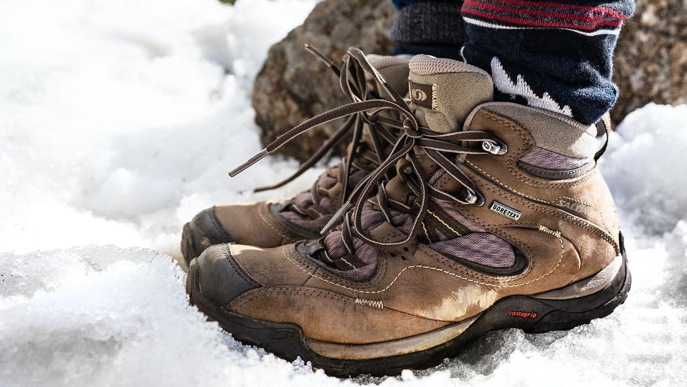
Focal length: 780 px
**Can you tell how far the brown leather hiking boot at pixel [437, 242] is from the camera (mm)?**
486 millimeters, roughly.

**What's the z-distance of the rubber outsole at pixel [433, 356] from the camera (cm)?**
I'd estimate 48.7 centimeters.

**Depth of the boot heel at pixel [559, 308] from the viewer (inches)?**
Depth: 19.7 inches.

